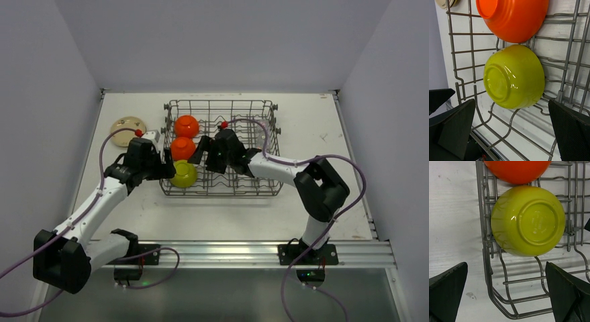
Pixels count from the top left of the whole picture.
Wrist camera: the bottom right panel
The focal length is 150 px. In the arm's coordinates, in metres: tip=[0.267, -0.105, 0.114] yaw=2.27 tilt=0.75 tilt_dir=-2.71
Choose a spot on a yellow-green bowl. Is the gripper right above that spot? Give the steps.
Yellow-green bowl: pixel (528, 220)
Where the gripper would land: (492, 253)
Offset right in the picture ~ 0.039 m
Offset up in the picture ~ 0.052 m
Picture right, in the arm's axes = (cos(yaw), sin(yaw)) = (cos(2.27), sin(2.27)) = (-0.644, 0.765)
Picture up, in the arm's axes = (-sin(yaw), cos(yaw)) = (-0.765, -0.644)
Move = offset right * picture right + offset up * picture up = 0.039 * (-0.644, 0.765) + 0.052 * (-0.765, -0.644) = (-0.065, -0.004) m
Target = tip + move = (0.267, -0.105) + (-0.065, -0.004) = (0.202, -0.109) m
Length of the move = sqrt((-0.065)**2 + (-0.004)**2) = 0.065 m
Lined up (within 0.02 m)? 0.065 >= 0.02, so no
